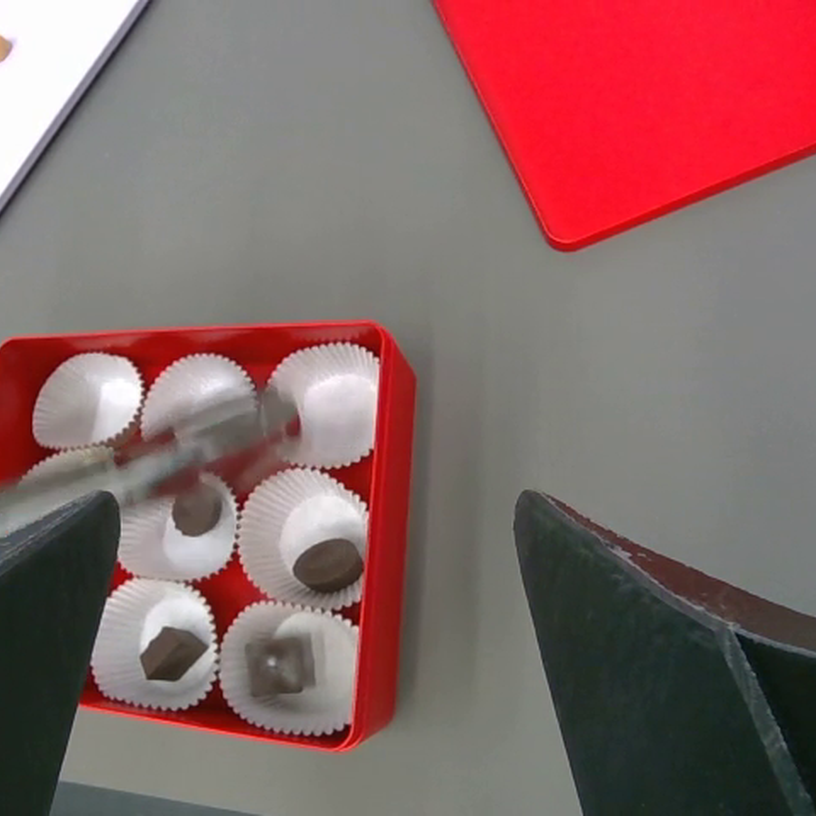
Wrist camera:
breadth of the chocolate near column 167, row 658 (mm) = 31
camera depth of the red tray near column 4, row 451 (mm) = 406
